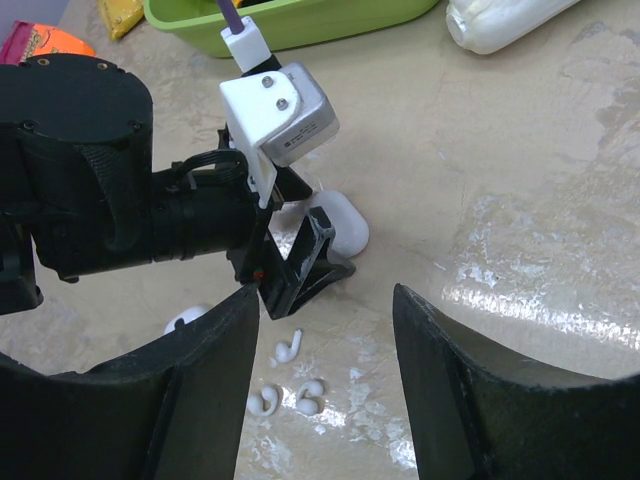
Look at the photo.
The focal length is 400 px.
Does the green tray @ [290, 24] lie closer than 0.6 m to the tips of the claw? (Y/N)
Y.
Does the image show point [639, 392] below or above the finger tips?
Below.
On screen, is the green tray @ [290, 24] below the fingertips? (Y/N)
N.
